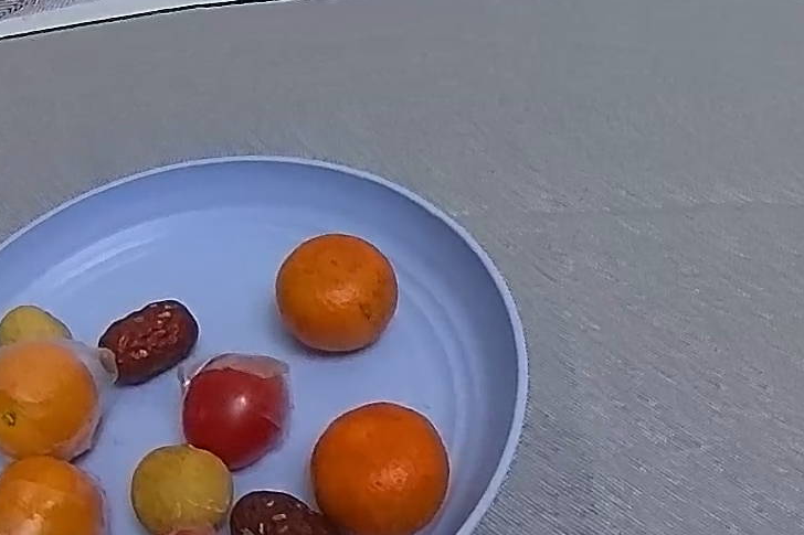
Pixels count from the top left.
In the camera view, does sliding the wrinkled dark red date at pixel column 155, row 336 away from the orange at pixel column 381, row 471 mean moving it left or right?
Answer: left
In a horizontally flipped print of this photo, which half, right or left, should you tell a friend to check for the part of the round pale-blue plate at pixel column 203, row 232?
Answer: right
To widen the gap between the orange at pixel column 381, row 471 and the wrinkled dark red date by moving only the orange at pixel column 381, row 471, should it be shoved left or right in the image?
Answer: right
